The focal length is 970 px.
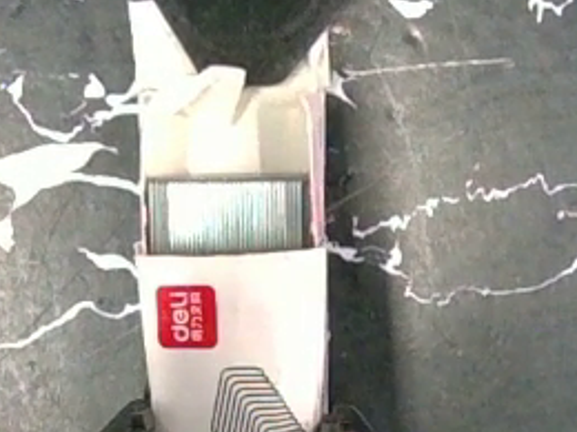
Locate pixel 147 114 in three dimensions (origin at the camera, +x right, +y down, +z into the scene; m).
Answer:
(-0.019, -0.014, 0.134)

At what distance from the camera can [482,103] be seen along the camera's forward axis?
150 millimetres

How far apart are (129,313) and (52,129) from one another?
30 mm

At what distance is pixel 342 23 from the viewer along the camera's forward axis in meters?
0.15

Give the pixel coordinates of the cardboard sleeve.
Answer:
(234, 351)

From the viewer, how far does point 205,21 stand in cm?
12.4

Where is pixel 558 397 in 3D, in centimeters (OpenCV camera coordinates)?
(4.4, 2.9, 15.3)

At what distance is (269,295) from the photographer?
5.03 inches

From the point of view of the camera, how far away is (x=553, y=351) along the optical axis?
0.15m

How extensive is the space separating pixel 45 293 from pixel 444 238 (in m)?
0.06

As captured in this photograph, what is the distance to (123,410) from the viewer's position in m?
0.14

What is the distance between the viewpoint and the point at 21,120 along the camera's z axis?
0.15 metres

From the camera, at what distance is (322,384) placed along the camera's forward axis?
13.4 cm
